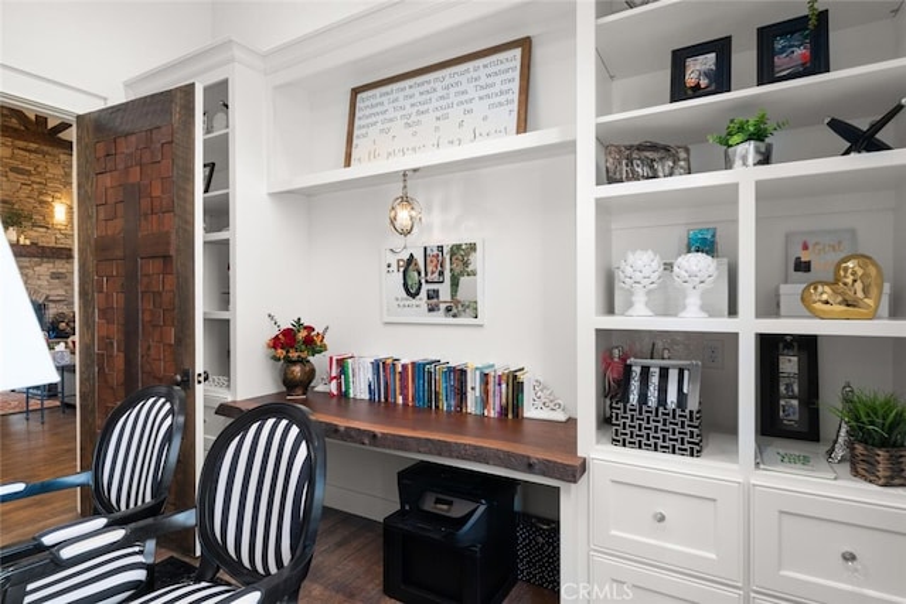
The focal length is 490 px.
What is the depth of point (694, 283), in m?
1.63
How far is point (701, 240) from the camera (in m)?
1.84
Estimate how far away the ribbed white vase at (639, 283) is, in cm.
172.7
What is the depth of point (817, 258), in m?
1.71
